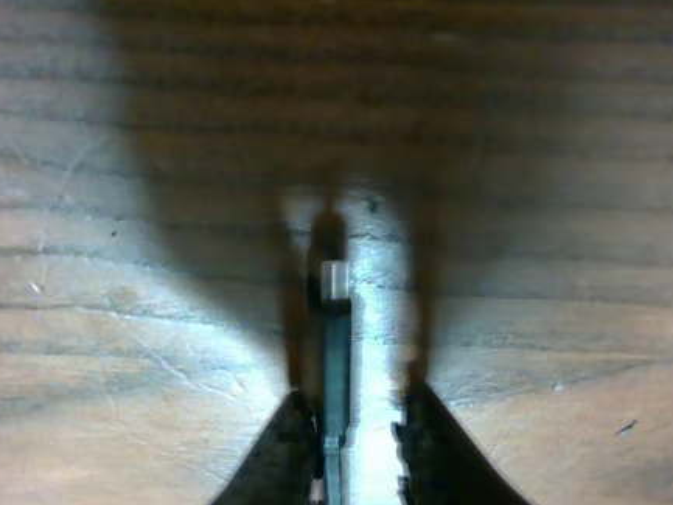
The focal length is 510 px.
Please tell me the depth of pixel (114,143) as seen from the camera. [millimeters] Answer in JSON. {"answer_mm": 65}
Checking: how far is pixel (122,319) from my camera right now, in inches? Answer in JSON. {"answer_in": 3.3}
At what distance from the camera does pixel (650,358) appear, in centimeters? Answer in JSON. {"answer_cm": 9.2}
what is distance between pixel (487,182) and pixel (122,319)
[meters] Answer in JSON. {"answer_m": 0.062}
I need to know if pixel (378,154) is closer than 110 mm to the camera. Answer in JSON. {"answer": true}
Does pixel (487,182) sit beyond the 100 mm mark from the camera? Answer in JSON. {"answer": false}
